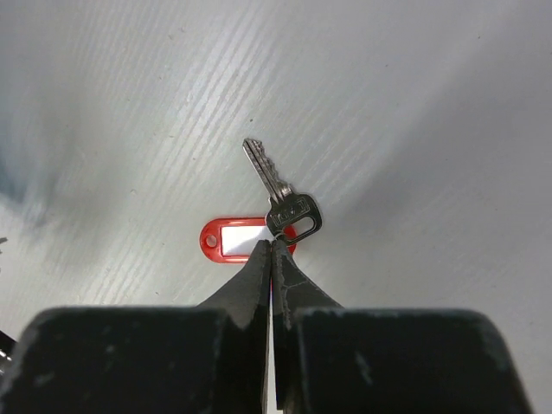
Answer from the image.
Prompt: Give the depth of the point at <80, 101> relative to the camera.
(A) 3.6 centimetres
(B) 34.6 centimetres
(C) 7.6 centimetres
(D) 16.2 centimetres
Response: D

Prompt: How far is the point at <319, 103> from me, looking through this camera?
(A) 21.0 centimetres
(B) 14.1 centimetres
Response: B

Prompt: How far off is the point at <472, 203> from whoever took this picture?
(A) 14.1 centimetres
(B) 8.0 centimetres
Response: A

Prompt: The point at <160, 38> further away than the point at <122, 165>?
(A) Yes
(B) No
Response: B

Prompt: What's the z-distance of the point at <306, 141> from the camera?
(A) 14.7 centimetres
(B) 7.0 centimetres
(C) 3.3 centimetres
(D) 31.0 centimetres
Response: A

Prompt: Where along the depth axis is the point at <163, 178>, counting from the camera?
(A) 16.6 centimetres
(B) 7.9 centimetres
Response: A

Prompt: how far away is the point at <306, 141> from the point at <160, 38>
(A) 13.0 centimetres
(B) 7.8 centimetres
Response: B

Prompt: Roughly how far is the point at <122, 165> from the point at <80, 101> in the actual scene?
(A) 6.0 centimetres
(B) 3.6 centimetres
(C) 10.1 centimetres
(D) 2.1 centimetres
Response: B

